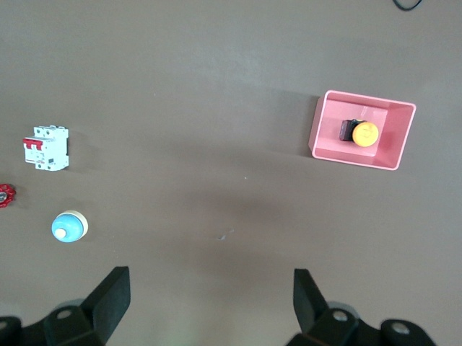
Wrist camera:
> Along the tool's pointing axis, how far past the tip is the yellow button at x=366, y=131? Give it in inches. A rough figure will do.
11 inches
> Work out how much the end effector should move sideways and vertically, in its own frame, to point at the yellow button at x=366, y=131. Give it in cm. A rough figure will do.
Right: 22 centimeters; up: 9 centimeters
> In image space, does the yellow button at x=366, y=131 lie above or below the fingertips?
Above
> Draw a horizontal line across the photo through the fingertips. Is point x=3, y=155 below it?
No
